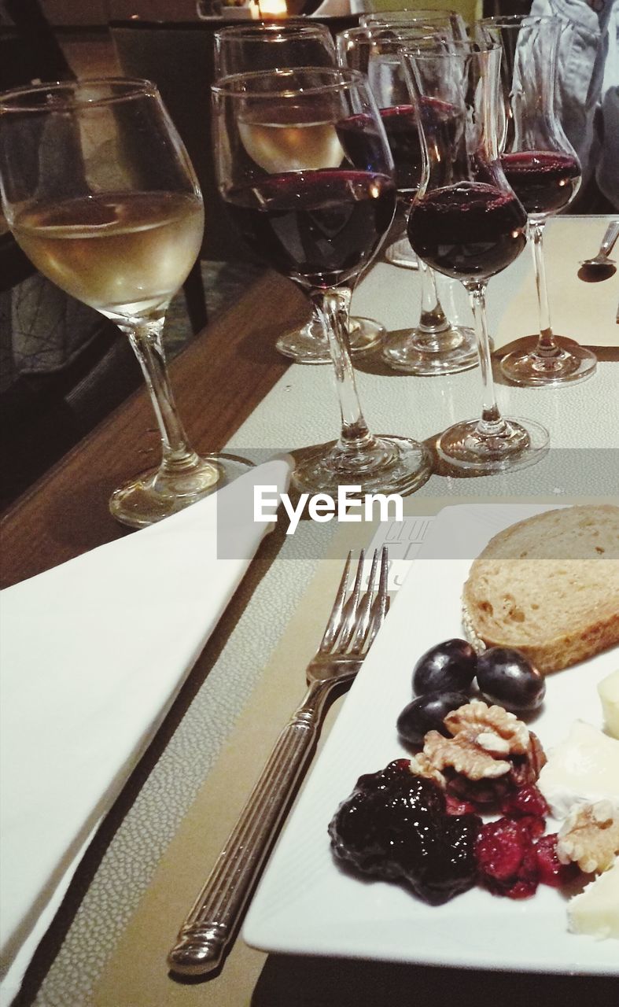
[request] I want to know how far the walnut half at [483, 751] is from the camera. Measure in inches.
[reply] roughly 15.7 inches
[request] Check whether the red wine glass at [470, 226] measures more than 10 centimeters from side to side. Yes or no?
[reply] no
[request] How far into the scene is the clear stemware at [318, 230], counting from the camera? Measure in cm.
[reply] roughly 58.6 centimeters
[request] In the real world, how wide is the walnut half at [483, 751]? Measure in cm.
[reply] roughly 2.9 centimeters
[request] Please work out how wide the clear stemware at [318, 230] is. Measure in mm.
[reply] roughly 62 millimeters
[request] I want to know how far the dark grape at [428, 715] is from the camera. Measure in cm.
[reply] roughly 42.6 centimeters
